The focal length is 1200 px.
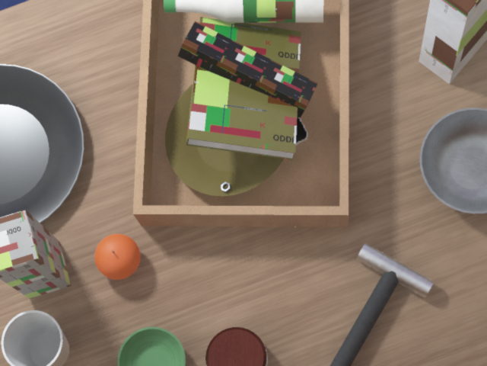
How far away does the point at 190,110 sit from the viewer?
165.5cm

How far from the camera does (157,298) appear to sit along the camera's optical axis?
5.613 feet

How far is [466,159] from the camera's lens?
172.5cm

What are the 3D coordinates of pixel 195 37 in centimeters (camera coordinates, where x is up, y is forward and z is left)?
(20.3, 167.4, 6.8)

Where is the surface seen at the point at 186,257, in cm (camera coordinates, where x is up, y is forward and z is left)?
(-10.7, 172.3, 8.3)

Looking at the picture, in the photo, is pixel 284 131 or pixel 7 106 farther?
pixel 7 106

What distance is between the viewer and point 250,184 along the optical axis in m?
1.692

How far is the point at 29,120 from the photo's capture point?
1792mm

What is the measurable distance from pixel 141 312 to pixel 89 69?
0.381 m

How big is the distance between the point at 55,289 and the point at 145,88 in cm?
31.5

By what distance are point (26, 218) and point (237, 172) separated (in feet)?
1.074

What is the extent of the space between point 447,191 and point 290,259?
9.62 inches

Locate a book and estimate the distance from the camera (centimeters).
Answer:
(241,106), 167.0 centimeters

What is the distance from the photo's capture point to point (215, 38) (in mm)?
1683

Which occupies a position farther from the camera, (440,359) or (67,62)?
(67,62)

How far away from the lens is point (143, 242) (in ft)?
5.689

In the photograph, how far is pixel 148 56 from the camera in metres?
1.727
